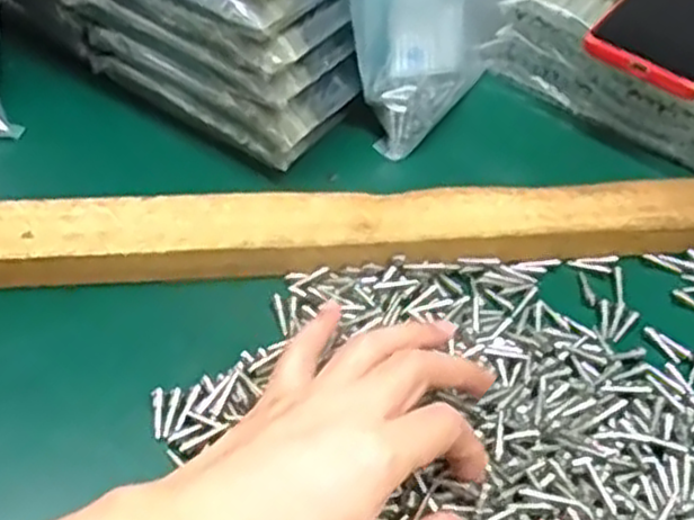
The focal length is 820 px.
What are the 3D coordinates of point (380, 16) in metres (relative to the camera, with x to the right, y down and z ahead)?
(0.019, -0.142, 0.476)

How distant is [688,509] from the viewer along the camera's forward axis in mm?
377

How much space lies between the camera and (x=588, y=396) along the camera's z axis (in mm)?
403

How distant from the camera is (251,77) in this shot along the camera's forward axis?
44.1 centimetres

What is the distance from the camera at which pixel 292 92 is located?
0.448 m

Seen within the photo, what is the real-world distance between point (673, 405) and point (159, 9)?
341 mm

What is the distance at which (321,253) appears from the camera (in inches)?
17.09

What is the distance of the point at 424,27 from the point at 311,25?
0.095 meters

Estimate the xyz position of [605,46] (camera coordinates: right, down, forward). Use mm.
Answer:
(153, -127, 489)

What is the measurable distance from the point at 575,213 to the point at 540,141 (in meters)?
0.132

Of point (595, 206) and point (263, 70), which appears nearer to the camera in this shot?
point (263, 70)

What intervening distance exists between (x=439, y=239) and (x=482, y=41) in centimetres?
18.9

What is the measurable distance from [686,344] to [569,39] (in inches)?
8.28

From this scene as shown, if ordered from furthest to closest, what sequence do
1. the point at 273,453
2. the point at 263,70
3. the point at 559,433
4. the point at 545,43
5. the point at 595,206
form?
the point at 545,43
the point at 595,206
the point at 263,70
the point at 559,433
the point at 273,453

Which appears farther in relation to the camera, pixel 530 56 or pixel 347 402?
pixel 530 56

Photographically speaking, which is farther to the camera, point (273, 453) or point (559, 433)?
point (559, 433)

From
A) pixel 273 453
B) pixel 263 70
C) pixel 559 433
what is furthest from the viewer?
pixel 263 70

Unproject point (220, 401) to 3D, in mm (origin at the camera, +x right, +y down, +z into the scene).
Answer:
(-59, 66, 379)

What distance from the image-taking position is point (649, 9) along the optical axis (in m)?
0.517

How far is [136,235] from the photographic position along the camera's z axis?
416mm

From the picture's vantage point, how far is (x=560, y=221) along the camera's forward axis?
462 mm

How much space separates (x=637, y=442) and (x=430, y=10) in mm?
286

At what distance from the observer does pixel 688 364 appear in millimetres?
435
